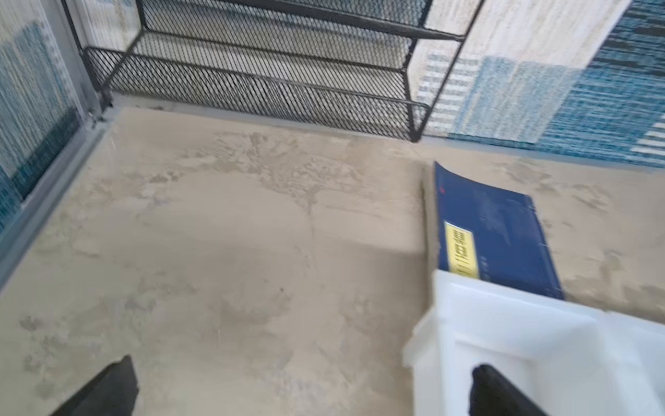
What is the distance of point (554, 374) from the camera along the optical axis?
0.29m

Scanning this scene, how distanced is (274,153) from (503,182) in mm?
293

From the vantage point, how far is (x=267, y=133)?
1.477 ft

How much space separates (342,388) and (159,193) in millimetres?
253

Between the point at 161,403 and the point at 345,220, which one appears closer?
the point at 161,403

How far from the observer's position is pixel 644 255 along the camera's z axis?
0.43 metres

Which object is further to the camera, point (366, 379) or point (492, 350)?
point (492, 350)

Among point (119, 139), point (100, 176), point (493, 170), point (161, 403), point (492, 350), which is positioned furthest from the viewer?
point (493, 170)

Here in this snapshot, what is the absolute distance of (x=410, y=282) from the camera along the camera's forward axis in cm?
34.9

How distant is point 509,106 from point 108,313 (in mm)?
512

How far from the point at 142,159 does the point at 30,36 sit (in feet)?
0.54

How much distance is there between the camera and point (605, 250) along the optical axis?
421 millimetres

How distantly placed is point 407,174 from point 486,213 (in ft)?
0.32

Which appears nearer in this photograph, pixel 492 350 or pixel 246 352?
pixel 246 352

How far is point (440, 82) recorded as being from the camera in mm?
457

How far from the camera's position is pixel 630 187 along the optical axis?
1.631 ft

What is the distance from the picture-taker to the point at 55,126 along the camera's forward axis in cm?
39.8

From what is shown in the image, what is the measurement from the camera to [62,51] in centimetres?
38.4

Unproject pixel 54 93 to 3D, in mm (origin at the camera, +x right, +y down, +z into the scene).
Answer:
(-335, -129, 388)

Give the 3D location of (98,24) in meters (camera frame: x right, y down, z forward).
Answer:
(-0.281, -0.206, 0.387)

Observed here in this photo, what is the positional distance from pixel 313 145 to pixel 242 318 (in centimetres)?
22.8

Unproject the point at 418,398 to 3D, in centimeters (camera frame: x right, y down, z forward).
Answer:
(6.1, 12.9, 27.3)

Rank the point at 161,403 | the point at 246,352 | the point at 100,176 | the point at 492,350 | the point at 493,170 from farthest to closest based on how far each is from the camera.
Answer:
the point at 493,170 > the point at 100,176 > the point at 492,350 > the point at 246,352 > the point at 161,403
